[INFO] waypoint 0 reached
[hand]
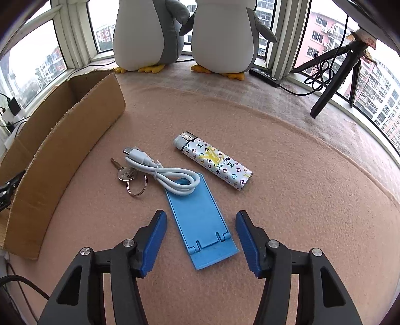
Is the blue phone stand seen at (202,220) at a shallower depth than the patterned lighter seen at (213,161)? yes
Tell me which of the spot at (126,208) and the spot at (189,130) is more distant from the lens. That's the spot at (189,130).
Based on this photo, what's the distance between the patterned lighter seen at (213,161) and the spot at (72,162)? Approximately 15.6cm.
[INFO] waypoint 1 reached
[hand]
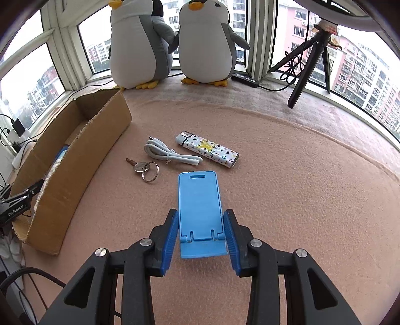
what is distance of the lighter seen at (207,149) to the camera The depth is 18.1cm.
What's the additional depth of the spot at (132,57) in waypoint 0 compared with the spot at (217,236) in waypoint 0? That's about 11.8cm.
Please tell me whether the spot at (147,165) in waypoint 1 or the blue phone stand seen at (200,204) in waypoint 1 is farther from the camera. Farther: the spot at (147,165) in waypoint 1
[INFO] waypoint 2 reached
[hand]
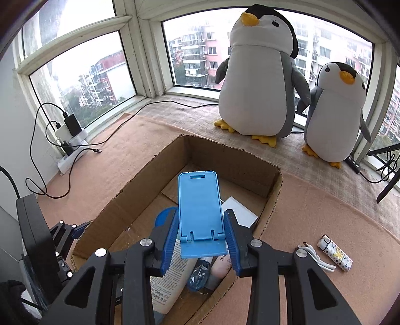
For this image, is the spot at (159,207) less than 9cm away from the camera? no
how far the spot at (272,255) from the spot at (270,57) They're about 28.6cm apart.
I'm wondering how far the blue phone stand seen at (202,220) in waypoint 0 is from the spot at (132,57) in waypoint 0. My estimate is 33.6cm.
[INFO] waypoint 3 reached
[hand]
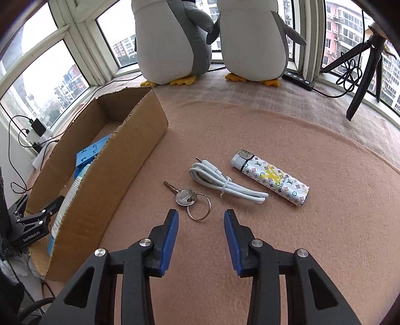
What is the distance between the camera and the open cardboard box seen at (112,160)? I'd estimate 13.1cm.
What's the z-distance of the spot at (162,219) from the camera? It's about 14.3cm away.
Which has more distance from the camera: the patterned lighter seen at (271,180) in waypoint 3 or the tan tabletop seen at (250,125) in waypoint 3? It would be the tan tabletop.
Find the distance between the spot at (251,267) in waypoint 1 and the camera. It's roughly 6.2cm from the lens.
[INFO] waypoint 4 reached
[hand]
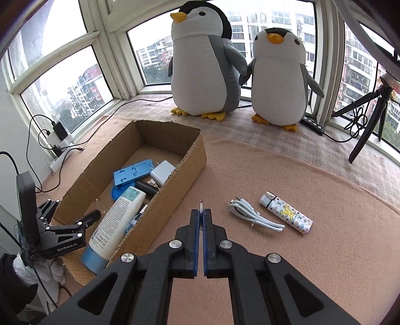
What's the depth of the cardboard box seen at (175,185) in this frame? It's about 18.3cm away.
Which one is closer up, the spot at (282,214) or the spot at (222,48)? I'd say the spot at (282,214).
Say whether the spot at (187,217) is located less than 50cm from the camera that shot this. yes
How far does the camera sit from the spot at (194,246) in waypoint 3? The depth is 12.4cm.
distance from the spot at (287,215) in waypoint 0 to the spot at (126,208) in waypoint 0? Just about 14.8cm.
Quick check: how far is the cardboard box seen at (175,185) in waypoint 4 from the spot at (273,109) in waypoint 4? Looks like 23.8cm.
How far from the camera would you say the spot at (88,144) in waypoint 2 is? The spot at (88,144) in waypoint 2 sits about 36.9cm away.
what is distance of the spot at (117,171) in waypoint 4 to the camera Roughly 25.2cm.
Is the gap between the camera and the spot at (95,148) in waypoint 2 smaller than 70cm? yes
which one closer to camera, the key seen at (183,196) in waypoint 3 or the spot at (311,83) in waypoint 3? Going with the key seen at (183,196) in waypoint 3.
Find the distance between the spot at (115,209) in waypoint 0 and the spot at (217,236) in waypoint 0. Looks like 9.5cm.
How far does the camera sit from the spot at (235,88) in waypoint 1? It's roughly 28.9cm from the lens.
